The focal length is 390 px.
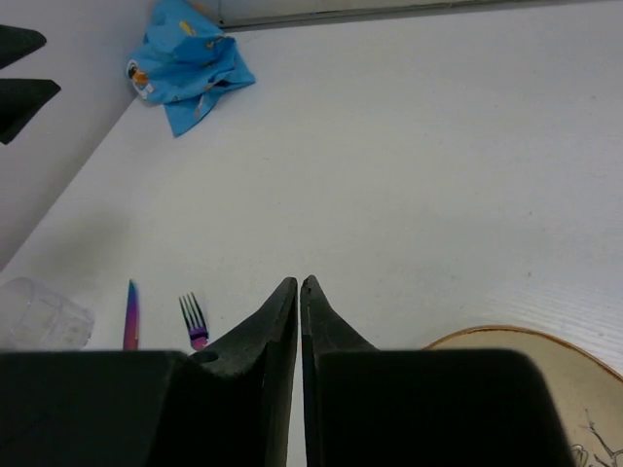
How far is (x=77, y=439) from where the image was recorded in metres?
0.029

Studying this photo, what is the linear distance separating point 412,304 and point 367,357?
1.052ft

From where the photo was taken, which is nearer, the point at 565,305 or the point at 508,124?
the point at 565,305

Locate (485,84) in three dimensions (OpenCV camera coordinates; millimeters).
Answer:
(195, -173, 433)

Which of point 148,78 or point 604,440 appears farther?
point 148,78

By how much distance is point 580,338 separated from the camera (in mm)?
279

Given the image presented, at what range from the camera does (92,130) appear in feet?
2.348

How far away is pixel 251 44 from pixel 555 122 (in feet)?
1.707

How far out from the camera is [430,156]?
41.1cm

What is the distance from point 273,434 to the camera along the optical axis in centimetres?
6.7

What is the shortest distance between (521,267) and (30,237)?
719 millimetres

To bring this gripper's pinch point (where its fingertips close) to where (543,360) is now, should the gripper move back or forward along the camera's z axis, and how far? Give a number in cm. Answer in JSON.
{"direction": "forward", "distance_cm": 12.0}

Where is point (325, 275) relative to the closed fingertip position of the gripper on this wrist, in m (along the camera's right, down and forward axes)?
(0.017, 0.020, 0.238)

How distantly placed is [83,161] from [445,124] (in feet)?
2.115

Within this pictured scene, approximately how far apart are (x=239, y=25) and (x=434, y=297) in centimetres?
66.6

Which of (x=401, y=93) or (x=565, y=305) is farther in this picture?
(x=401, y=93)

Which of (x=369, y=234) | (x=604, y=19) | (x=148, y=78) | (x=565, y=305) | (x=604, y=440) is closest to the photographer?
(x=604, y=440)

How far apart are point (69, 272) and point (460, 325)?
0.526 metres

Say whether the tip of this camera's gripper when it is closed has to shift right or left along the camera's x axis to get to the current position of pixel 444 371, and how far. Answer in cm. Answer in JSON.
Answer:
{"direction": "right", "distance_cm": 1.6}

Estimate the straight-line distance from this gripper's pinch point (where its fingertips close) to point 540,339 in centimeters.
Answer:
21.8

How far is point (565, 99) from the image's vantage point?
38.4cm

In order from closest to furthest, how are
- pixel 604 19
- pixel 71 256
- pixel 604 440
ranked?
pixel 604 440
pixel 604 19
pixel 71 256

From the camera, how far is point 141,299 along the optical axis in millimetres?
468

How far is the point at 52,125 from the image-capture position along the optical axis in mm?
661

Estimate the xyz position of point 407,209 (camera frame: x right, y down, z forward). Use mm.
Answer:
(95, -27, 389)

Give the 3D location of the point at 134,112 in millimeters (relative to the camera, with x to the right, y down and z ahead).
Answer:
(-337, -234, 721)

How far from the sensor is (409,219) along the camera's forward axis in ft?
1.254
